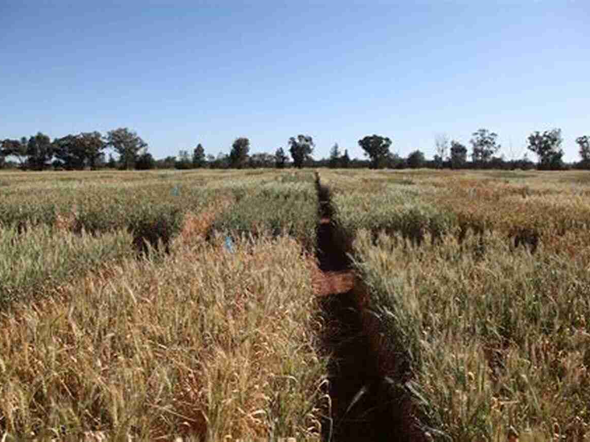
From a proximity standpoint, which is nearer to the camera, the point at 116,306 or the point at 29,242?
the point at 116,306

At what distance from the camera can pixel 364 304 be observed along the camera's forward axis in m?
5.40

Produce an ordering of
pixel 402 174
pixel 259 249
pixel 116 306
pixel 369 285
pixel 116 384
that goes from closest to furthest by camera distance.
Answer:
1. pixel 116 384
2. pixel 116 306
3. pixel 369 285
4. pixel 259 249
5. pixel 402 174

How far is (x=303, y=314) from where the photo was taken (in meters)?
4.04

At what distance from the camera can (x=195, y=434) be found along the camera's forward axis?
2325 mm

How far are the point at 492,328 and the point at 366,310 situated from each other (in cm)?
130

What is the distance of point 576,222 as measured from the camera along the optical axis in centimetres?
859

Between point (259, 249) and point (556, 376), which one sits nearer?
point (556, 376)

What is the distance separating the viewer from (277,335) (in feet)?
10.5

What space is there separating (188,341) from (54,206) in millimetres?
10233

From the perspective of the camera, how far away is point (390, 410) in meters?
3.44

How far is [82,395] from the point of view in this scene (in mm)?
2421

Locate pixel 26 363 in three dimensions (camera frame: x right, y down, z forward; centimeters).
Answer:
(-147, 78, 263)

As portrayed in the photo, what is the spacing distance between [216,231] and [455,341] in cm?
600

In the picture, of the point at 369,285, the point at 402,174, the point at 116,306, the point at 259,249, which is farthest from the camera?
the point at 402,174

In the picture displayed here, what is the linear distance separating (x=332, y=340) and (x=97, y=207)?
853cm

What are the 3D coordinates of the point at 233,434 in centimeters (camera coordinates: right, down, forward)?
(-30, 103, 233)

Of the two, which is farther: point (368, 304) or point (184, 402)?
point (368, 304)

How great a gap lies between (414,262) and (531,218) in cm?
465

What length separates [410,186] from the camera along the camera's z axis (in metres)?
21.4

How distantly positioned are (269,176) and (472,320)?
3463cm

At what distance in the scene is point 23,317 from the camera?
3.29m

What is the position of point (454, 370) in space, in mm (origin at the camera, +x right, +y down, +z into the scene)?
(807, 756, 2440)
